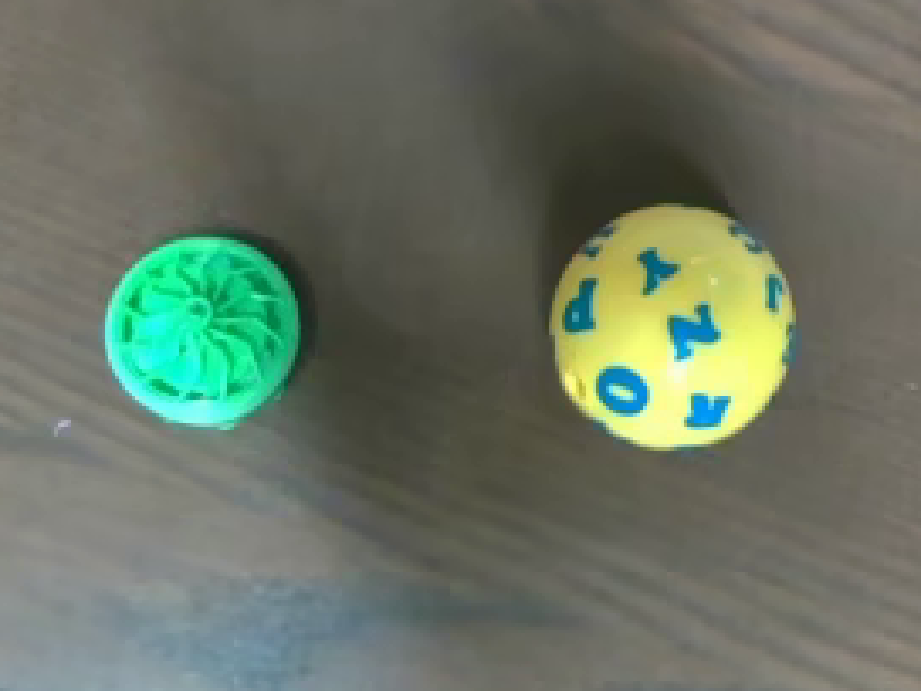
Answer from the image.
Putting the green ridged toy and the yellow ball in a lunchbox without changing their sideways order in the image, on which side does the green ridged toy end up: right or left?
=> left
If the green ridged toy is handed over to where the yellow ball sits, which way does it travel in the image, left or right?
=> right
